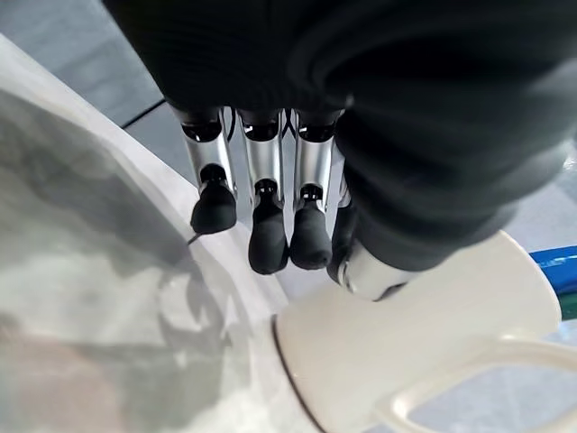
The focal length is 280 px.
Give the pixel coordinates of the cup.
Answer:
[424,344]

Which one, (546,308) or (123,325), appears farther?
(546,308)

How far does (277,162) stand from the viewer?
0.461 ft

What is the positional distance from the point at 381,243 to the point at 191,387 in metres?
0.076

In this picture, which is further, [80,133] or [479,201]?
[80,133]

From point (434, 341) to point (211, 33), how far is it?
14.5 cm

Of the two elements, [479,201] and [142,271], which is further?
[142,271]

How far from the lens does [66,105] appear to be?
0.394 ft

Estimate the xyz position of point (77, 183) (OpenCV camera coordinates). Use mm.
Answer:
(-74, -17, 96)

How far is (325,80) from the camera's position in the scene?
0.188ft

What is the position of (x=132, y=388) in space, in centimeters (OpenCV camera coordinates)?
(-4.0, 3.9, 7.0)

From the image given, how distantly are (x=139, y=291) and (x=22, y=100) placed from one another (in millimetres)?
78

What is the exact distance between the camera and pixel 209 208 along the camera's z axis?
12.6 centimetres

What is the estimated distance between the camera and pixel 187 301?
0.384 feet

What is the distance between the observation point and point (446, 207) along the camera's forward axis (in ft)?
0.213

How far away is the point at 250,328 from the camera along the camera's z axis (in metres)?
0.152

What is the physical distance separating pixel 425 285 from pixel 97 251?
0.137m

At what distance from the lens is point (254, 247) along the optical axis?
12.9 centimetres
